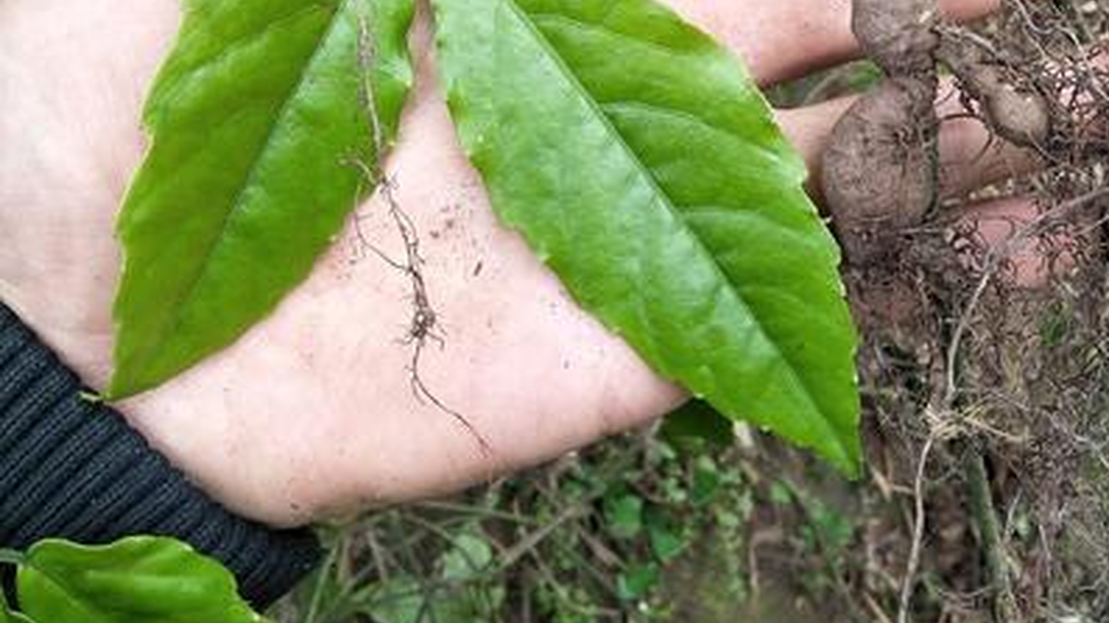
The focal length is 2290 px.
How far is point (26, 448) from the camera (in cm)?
33.9
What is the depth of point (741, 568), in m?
0.471
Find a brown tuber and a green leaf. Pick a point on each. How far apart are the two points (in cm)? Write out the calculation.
Brown tuber: pixel (881, 169), depth: about 35.1 cm
Green leaf: pixel (643, 182), depth: about 33.1 cm
Difference in the image plane: about 3.6 cm
Depth difference = 35.1 - 33.1 = 2.0 cm
Distance = sqrt(difference in the image plane^2 + depth difference^2) = sqrt(3.6^2 + 2.0^2) = 4.1 cm
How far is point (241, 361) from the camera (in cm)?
34.7
